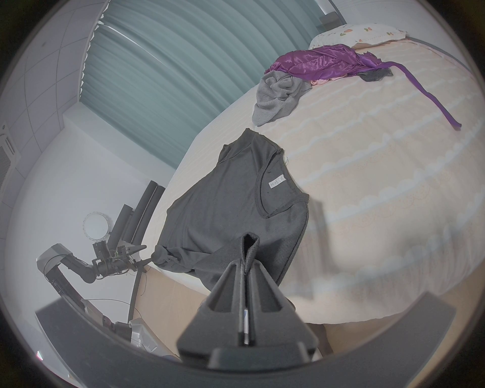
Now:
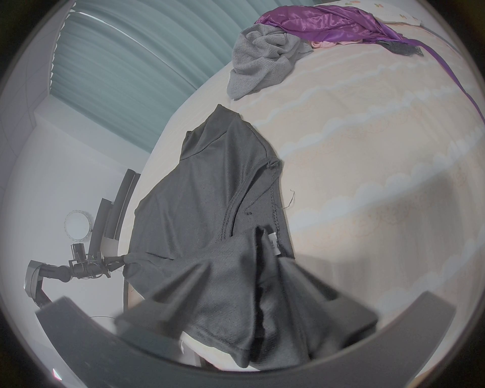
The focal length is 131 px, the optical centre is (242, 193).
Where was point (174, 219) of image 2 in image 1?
[217, 201]
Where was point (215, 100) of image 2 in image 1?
[241, 124]
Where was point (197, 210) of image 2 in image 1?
[237, 191]
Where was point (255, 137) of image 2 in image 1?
[273, 148]
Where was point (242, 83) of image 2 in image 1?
[263, 115]
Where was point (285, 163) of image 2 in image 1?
[289, 160]
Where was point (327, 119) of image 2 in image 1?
[311, 136]
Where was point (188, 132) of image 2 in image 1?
[224, 146]
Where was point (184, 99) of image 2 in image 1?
[207, 121]
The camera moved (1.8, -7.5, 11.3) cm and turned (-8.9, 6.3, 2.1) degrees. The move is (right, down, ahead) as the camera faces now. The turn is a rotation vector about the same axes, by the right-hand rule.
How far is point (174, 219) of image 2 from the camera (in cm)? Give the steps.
Same point in image 1: (217, 201)
Lens distortion: too large to triangulate
Depth by eye ≈ 22.0 cm
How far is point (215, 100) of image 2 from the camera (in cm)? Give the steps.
Same point in image 1: (241, 124)
Lens distortion: too large to triangulate
Depth by eye ≈ 38.5 cm
